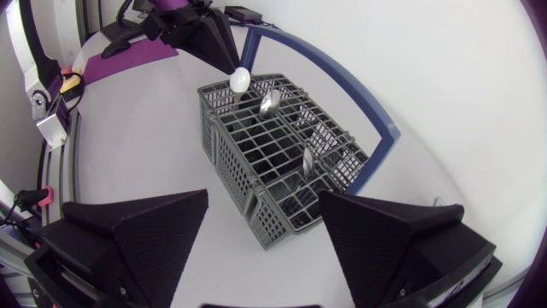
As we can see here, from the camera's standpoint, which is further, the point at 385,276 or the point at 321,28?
the point at 321,28

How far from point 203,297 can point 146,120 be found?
1.097ft

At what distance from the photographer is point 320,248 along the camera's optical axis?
10.01 inches

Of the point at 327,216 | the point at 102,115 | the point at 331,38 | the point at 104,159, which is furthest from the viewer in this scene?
the point at 331,38

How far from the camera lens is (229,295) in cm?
18.9

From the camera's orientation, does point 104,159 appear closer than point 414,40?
Yes

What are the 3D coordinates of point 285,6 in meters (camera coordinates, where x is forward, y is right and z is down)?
(0.807, 0.099, -0.701)

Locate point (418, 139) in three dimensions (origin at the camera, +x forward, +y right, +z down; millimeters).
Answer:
(527, 535, -15)

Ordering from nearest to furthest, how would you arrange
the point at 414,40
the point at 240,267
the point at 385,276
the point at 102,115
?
the point at 385,276, the point at 240,267, the point at 102,115, the point at 414,40

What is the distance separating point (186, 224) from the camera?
0.246 ft

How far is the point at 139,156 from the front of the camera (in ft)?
0.943

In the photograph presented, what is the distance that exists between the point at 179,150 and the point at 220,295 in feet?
0.792

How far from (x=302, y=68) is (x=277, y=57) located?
0.316 ft

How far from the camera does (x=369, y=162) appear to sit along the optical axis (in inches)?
5.59

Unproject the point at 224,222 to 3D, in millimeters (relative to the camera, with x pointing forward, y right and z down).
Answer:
(255, -58, 111)

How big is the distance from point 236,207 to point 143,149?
7.71 inches

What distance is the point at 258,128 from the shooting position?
0.727ft

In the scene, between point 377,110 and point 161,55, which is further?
point 161,55

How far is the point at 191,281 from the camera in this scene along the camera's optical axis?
18.9 cm

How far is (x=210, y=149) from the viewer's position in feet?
0.950

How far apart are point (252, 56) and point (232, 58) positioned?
32 mm

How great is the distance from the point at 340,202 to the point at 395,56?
0.691 metres

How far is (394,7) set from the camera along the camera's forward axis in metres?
0.428
